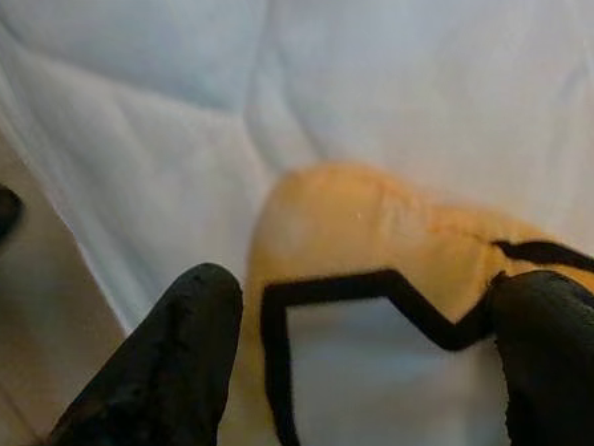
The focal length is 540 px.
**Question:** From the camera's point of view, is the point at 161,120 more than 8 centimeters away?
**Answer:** yes

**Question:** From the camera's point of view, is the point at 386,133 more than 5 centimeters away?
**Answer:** yes

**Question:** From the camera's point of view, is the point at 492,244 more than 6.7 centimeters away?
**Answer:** yes

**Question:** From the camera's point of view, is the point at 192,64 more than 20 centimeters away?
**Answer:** no

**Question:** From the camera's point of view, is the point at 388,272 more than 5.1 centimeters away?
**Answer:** yes

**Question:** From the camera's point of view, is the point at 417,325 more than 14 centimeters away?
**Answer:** no

